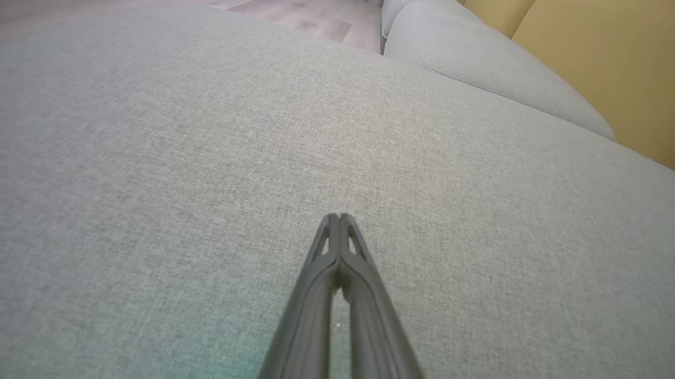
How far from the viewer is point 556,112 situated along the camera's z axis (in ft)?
1.87

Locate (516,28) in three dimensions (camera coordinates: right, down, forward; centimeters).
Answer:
(95.0, -92.4, 131.9)

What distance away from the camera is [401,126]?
212 millimetres

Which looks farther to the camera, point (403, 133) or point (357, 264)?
point (403, 133)

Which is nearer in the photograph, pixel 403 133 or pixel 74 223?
pixel 74 223

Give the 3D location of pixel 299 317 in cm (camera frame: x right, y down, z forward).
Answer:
(-0.9, 2.8, 6.1)

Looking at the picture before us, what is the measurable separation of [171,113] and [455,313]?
0.20 metres

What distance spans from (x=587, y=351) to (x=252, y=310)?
17.3 cm

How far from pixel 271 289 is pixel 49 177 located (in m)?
0.12

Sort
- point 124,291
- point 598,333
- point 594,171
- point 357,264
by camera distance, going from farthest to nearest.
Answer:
point 594,171 > point 598,333 > point 124,291 > point 357,264

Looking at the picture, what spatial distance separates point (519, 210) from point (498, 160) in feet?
0.18

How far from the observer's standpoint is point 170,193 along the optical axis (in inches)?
5.10

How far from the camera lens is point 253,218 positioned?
131 millimetres

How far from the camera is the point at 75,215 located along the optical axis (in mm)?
113

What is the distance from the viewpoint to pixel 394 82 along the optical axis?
0.900 feet

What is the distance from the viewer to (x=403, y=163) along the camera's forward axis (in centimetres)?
18.2

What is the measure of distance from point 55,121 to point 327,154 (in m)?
0.16

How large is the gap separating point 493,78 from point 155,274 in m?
0.69

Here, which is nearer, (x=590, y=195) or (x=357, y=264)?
(x=357, y=264)

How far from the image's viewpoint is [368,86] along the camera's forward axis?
0.822 feet

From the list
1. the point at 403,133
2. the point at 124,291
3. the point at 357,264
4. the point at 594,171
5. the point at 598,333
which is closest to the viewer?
the point at 357,264

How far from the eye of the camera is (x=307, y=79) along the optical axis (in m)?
0.23

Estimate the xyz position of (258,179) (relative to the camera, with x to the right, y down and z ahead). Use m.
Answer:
(-0.045, -0.012, 0.146)
